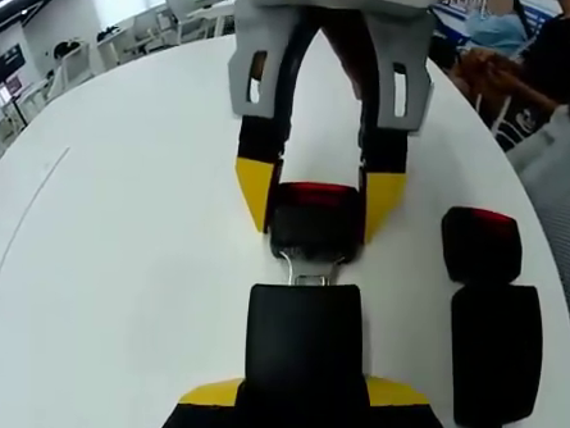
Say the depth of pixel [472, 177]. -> 198 millimeters.
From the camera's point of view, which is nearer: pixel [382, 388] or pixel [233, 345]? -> Pixel [382, 388].
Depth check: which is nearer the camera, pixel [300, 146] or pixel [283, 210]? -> Pixel [283, 210].
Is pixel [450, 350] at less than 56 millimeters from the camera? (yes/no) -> No.
